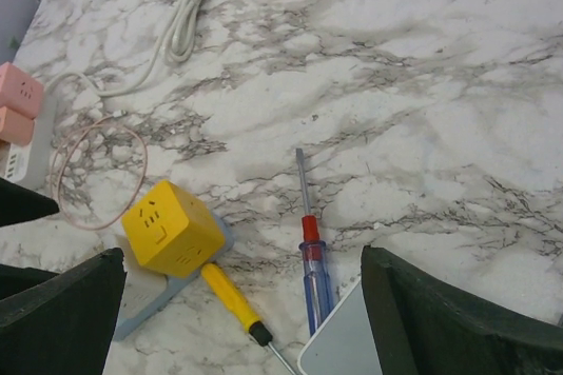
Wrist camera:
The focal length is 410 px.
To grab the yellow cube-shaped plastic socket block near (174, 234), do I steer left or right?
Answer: The yellow cube-shaped plastic socket block near (174, 234)? left.
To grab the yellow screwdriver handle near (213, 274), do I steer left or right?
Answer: The yellow screwdriver handle near (213, 274)? left.
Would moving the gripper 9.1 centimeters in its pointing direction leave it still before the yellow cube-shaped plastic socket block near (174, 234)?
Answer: Yes
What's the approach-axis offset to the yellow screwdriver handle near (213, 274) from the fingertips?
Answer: Around 5 inches to go.
